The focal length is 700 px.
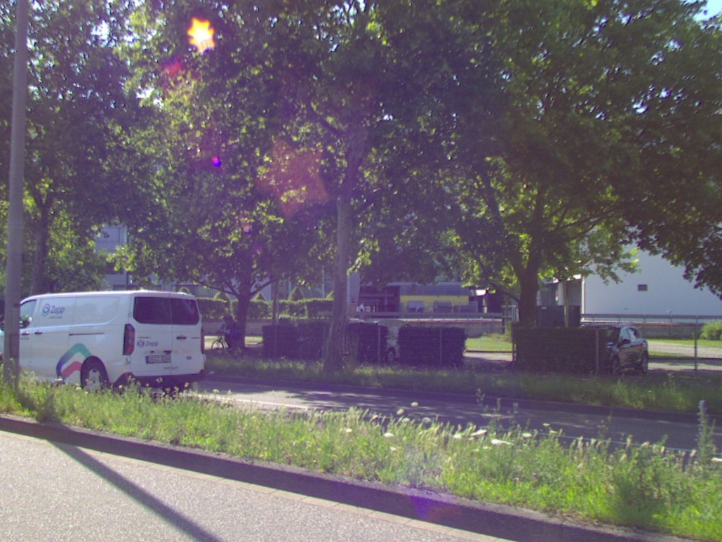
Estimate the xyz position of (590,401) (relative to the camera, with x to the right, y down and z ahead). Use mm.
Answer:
(3804, 2148, 12277)

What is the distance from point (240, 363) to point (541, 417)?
5103 millimetres

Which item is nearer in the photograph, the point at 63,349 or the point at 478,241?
the point at 63,349

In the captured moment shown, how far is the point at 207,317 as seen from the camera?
11.5 m

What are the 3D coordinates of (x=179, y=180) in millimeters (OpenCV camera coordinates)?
(-9280, -4472, 35083)

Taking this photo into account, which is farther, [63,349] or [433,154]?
[433,154]

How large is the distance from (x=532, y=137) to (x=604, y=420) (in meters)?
6.58

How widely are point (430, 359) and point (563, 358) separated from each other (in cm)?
449

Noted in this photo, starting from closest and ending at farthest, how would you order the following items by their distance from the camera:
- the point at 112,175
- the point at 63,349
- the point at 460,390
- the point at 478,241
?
1. the point at 63,349
2. the point at 460,390
3. the point at 478,241
4. the point at 112,175

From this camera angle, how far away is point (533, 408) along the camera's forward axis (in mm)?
12553

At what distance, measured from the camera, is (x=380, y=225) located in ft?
86.3

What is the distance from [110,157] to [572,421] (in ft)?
65.0

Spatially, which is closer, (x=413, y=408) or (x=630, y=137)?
(x=413, y=408)

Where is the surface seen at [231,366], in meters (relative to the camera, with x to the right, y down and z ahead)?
(-2.28, 1.63, 12.01)

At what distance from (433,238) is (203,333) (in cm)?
1406

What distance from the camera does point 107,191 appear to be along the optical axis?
74.3ft

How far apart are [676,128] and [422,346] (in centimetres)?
997

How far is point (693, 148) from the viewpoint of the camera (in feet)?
64.6

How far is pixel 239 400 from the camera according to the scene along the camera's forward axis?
12.6m

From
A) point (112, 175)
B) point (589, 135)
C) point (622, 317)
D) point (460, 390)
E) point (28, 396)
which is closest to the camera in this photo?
point (28, 396)

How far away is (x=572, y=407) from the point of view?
12.2 meters

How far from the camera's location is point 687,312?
67265 millimetres

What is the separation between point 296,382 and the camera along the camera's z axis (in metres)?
15.8
